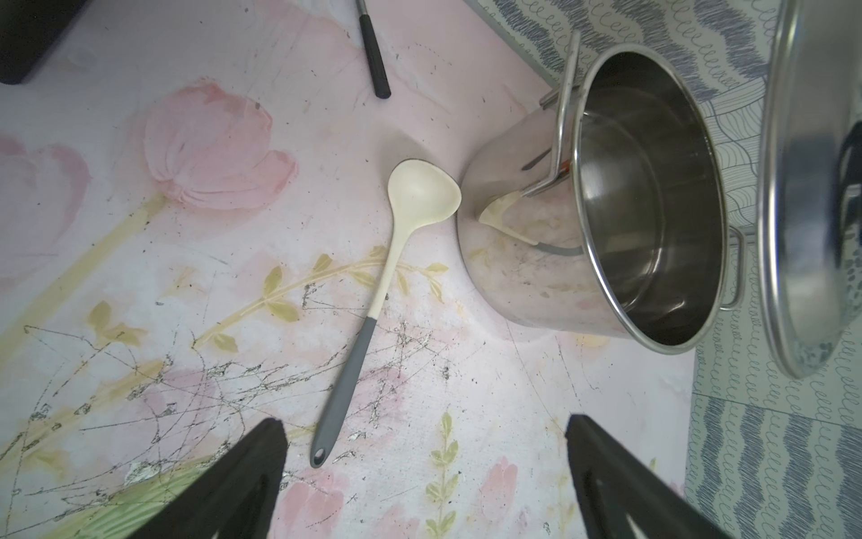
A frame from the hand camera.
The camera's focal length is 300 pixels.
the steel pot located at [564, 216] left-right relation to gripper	right
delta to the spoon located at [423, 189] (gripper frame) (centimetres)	left by 0.2, then up by 0.6, then forward by 26.4
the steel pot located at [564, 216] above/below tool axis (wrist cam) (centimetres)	up by 1.4
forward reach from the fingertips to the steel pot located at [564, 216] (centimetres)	15.7
